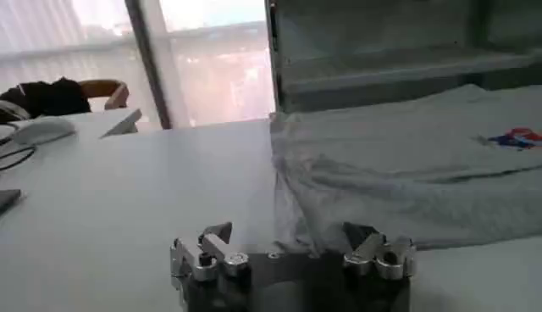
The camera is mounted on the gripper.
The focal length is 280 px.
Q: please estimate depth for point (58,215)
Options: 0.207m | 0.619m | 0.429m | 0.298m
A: 0.298m
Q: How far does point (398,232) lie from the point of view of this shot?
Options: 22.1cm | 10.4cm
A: 22.1cm
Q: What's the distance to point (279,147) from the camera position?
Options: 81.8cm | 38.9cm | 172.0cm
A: 38.9cm
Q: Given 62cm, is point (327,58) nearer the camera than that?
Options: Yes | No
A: No
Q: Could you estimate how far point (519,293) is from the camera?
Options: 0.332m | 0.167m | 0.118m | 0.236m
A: 0.167m
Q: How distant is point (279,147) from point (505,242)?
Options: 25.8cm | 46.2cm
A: 25.8cm
